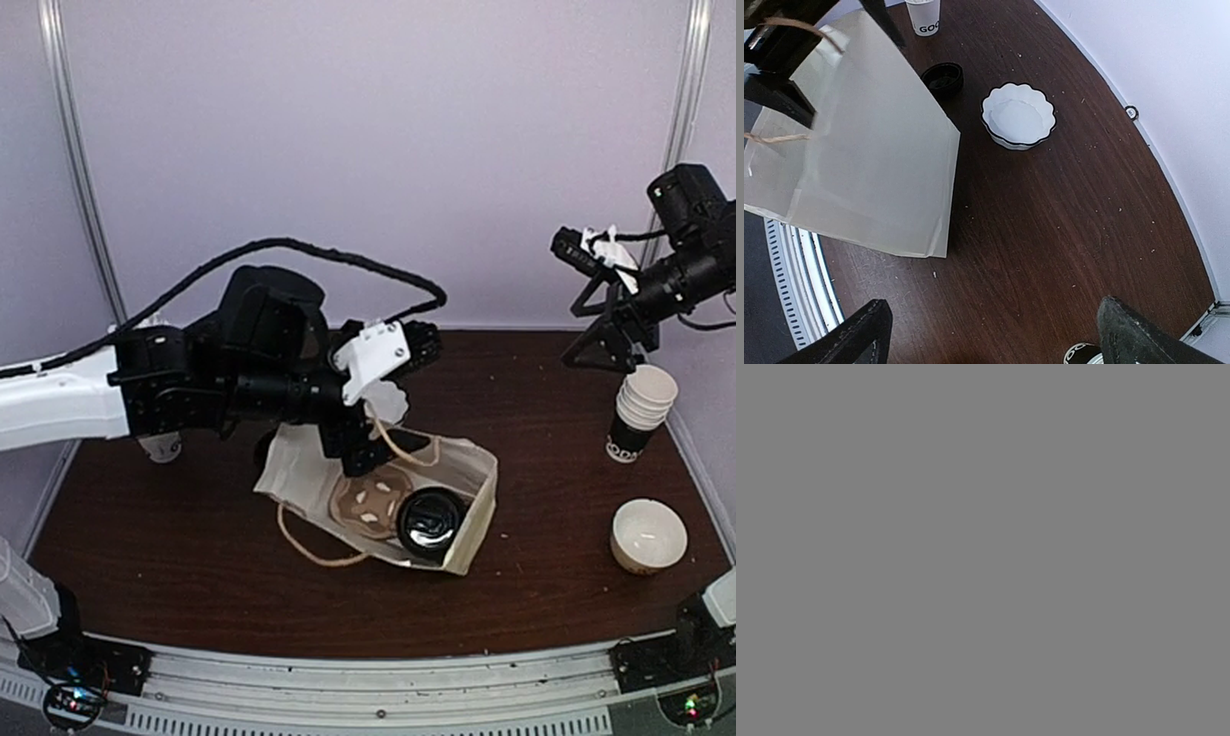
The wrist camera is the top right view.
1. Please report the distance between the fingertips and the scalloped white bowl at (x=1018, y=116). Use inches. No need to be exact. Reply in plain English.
Around 17 in, I'd say.
